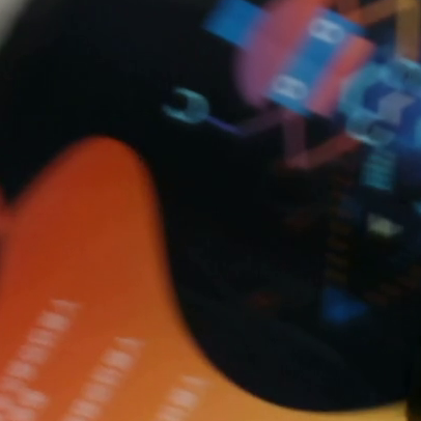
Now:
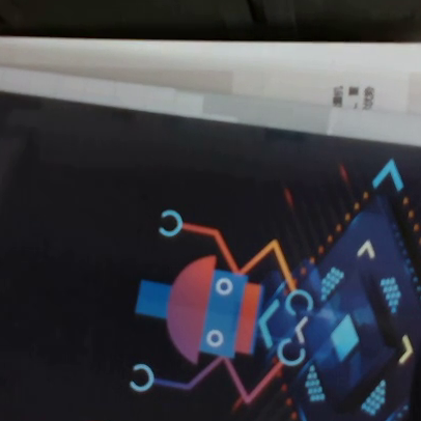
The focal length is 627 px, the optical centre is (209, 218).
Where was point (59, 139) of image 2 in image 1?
out of view
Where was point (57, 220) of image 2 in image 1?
out of view
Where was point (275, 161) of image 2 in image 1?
out of view
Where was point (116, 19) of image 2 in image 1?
out of view
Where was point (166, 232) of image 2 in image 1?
out of view
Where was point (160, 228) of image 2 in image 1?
out of view
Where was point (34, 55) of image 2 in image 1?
out of view
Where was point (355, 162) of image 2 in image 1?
out of view
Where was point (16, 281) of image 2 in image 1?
out of view
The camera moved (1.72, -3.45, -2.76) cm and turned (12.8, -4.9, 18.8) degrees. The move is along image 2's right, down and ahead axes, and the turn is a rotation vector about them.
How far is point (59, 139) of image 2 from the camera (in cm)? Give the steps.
Match in image 1: out of view, so can't triangulate
Depth by eye ≈ 16.8 cm
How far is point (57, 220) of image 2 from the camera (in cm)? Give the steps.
Match in image 1: out of view, so can't triangulate
Depth by eye ≈ 16.5 cm
